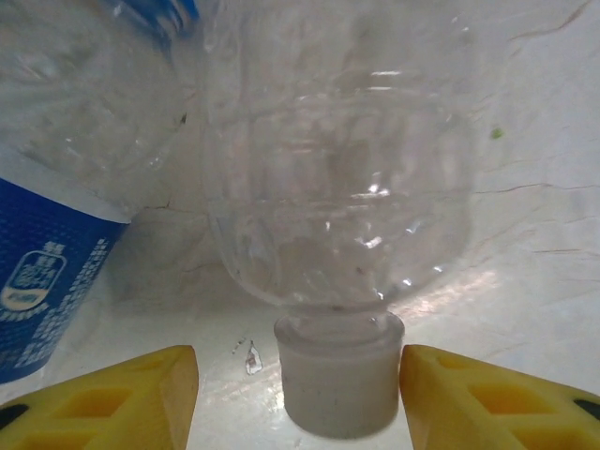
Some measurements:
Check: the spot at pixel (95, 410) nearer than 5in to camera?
yes
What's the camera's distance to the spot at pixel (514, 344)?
5.3in
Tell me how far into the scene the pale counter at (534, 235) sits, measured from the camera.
5.1in
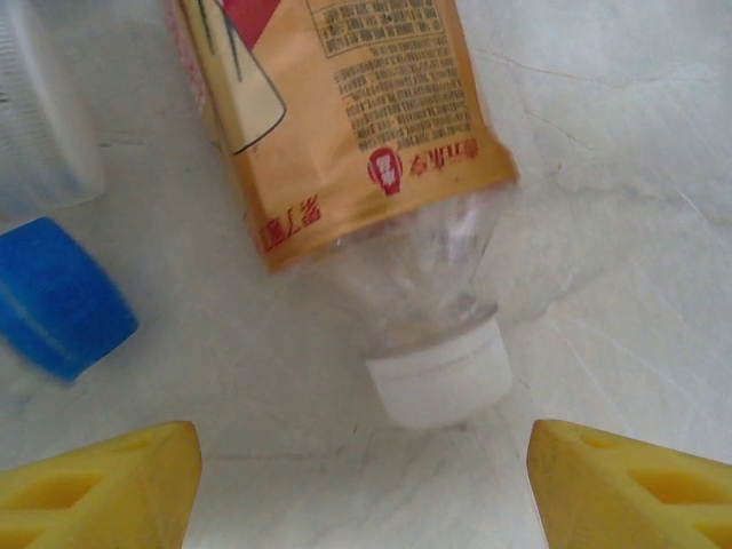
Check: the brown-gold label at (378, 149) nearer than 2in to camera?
no
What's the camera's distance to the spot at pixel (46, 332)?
3.1in
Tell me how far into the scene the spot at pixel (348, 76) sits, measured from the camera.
2.8in
